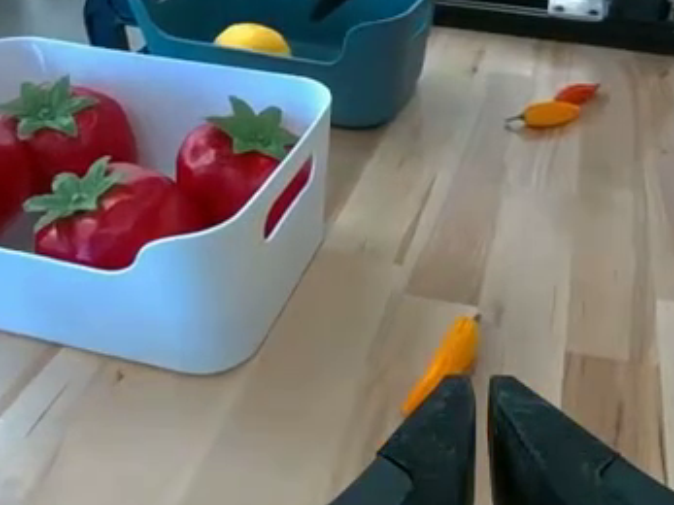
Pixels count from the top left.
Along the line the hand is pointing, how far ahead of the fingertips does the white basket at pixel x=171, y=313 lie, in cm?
12.9
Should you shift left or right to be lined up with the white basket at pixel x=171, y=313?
left
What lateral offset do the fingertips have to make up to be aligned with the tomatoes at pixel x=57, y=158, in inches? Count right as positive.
-7.4
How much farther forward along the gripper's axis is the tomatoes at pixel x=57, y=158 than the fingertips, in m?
0.208
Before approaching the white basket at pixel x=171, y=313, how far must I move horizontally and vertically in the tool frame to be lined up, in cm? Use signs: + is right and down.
(-10.9, 3.3)
